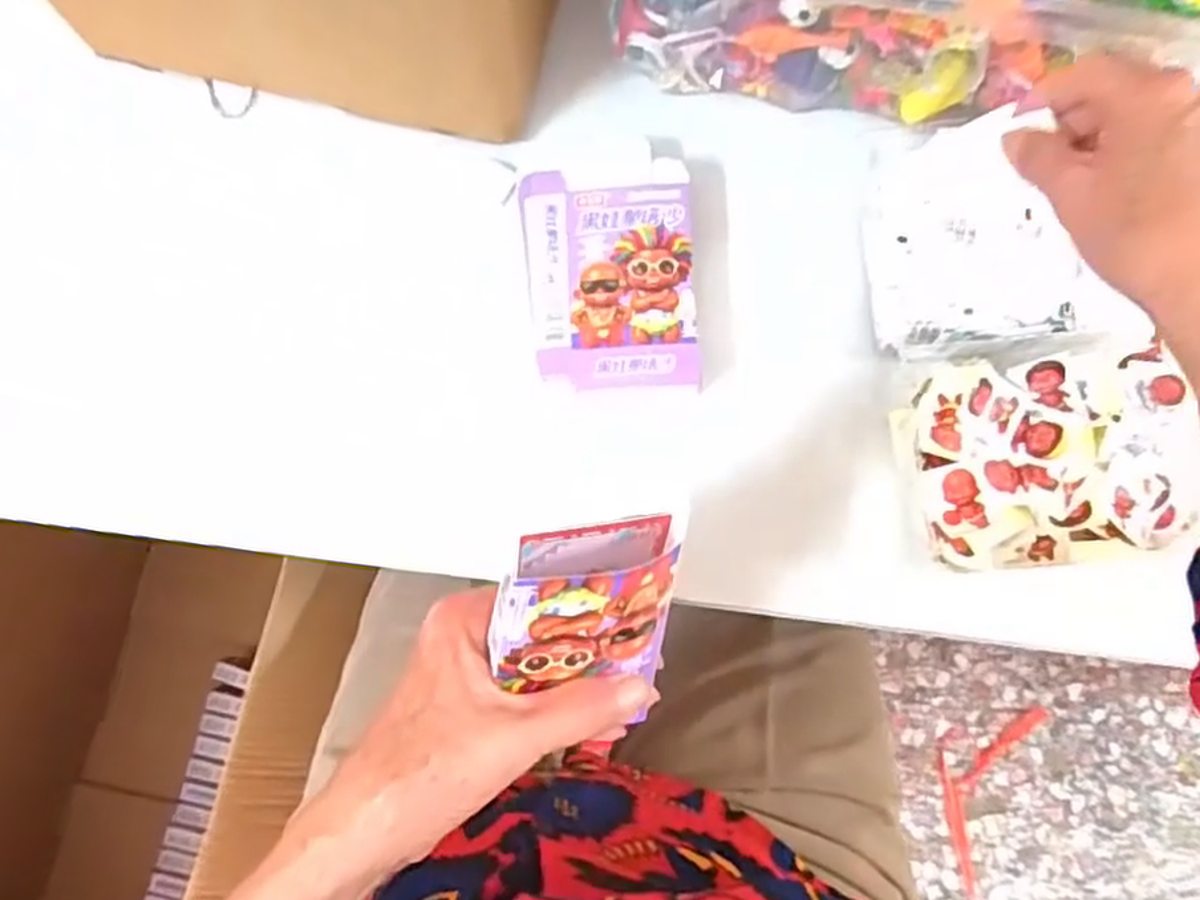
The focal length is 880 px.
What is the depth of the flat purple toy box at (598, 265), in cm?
46.7
